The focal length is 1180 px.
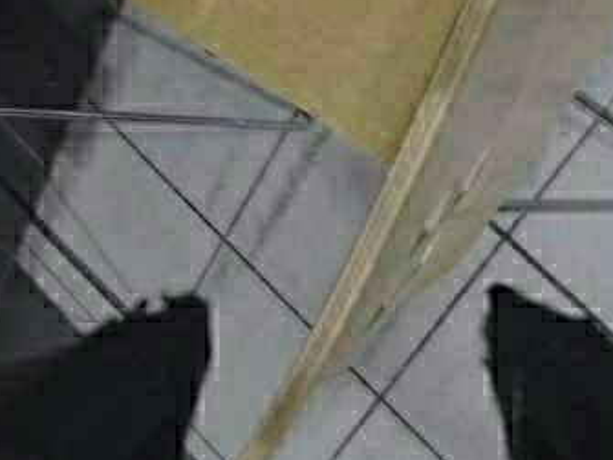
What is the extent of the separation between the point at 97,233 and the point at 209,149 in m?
0.250

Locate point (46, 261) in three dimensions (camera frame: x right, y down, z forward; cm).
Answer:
(-35.8, 4.3, 166.9)

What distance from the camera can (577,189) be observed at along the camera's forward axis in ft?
3.768

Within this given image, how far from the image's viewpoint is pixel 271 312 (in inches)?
57.03

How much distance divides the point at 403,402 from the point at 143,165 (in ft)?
1.461

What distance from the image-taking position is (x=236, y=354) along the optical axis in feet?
4.945

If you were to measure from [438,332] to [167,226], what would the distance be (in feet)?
1.316

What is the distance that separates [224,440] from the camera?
157.2 centimetres

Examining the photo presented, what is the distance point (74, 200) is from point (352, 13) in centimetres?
88.5

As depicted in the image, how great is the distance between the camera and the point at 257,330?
1.473m

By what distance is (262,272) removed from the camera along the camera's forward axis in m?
1.440

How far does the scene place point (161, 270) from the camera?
5.074ft

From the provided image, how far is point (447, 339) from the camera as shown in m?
1.299

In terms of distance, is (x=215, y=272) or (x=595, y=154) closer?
(x=595, y=154)

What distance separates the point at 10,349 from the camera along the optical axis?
177.7 centimetres

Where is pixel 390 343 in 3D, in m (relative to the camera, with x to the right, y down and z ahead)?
(0.096, 0.130, 1.353)

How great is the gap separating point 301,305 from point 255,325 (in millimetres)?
84

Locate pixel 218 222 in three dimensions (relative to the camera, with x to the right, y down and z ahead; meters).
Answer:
(-0.106, -0.009, 1.460)

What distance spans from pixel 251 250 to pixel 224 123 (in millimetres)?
197
